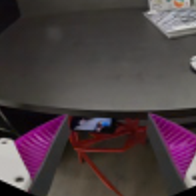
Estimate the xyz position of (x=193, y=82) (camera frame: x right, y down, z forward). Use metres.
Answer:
(0.210, -0.022, 0.350)

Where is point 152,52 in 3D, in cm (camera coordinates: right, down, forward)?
(15.2, -11.9, 45.4)

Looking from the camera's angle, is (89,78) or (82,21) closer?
(89,78)

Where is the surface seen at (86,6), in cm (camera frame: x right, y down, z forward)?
(-5.7, -44.0, 77.3)

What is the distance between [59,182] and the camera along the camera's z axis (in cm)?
119.7

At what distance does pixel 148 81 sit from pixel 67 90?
18.6cm

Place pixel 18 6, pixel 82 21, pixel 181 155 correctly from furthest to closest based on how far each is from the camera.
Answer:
pixel 18 6 > pixel 82 21 > pixel 181 155

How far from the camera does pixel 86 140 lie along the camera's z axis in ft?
2.177

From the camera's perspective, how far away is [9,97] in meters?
0.402

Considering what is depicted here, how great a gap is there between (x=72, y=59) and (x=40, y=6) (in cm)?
54.2

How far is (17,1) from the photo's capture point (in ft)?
2.626

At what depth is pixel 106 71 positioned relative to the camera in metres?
0.428

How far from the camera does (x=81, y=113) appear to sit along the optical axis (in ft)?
1.186

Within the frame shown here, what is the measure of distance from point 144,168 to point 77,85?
1.044m

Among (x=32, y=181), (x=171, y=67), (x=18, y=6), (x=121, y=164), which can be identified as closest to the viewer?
(x=32, y=181)

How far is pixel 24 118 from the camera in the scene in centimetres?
99.3

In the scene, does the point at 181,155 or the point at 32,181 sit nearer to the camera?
the point at 32,181

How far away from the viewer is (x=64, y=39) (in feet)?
1.915

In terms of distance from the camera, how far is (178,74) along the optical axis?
377mm

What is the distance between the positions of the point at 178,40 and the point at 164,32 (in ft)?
0.189

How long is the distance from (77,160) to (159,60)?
113.1cm

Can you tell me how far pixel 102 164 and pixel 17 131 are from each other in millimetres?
677

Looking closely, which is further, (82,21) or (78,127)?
(82,21)
